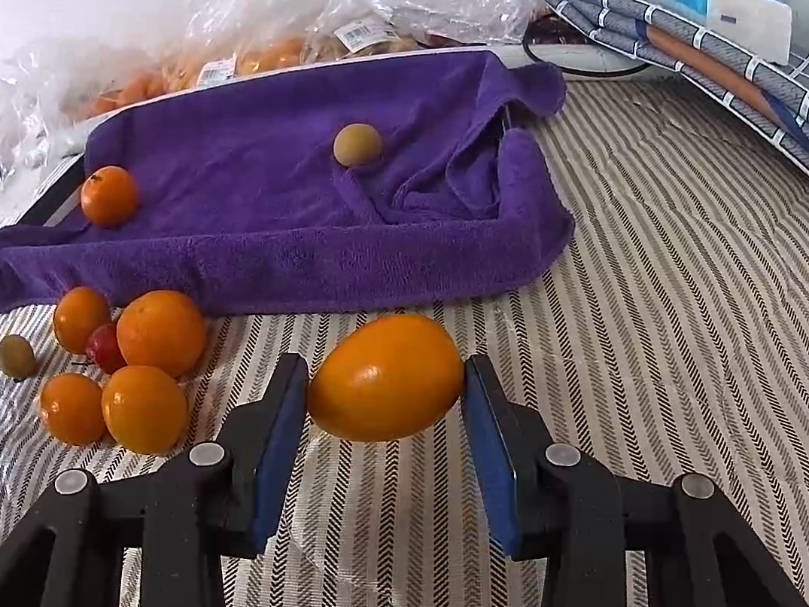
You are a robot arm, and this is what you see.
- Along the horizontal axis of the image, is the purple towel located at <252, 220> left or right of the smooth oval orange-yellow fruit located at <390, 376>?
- left
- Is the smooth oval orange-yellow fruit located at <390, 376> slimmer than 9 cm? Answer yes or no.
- yes
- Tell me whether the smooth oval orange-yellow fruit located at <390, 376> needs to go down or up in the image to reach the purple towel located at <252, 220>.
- up
